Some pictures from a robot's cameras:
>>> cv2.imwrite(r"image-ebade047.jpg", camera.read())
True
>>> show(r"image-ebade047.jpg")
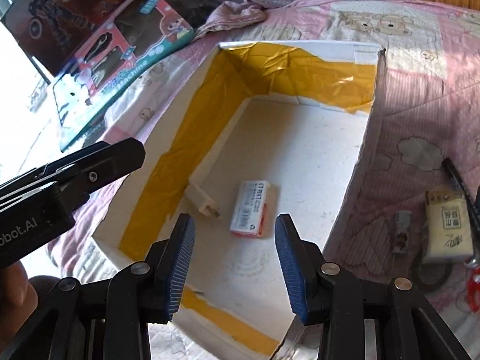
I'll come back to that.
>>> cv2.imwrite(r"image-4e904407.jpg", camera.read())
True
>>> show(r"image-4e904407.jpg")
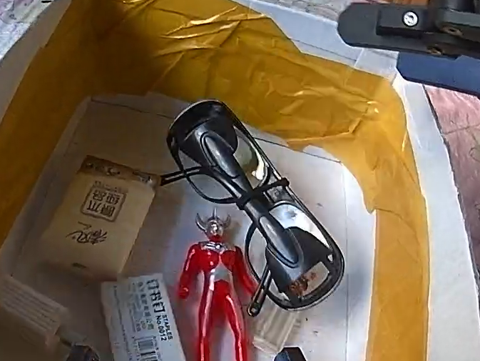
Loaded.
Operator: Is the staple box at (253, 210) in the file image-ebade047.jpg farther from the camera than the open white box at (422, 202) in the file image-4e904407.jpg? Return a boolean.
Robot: True
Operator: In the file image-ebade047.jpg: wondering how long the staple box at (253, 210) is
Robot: 7.1 cm
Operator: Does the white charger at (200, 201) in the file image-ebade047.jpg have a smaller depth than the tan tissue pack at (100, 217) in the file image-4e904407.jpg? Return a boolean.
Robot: False
